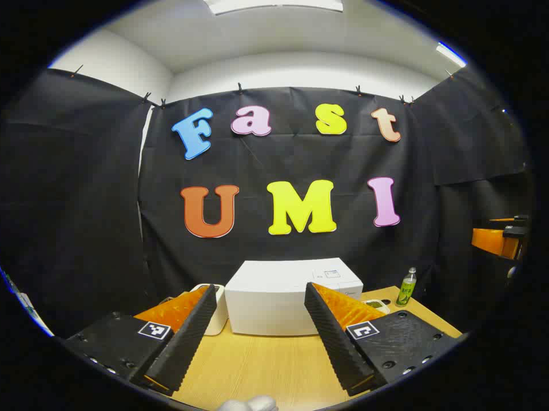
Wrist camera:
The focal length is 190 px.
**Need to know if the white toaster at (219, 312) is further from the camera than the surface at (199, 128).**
No

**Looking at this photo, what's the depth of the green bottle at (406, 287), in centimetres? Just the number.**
49.0

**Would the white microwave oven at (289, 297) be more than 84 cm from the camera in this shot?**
No

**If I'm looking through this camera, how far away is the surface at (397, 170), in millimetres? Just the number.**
820

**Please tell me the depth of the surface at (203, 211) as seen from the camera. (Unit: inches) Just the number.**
33.0

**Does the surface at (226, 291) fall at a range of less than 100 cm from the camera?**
Yes

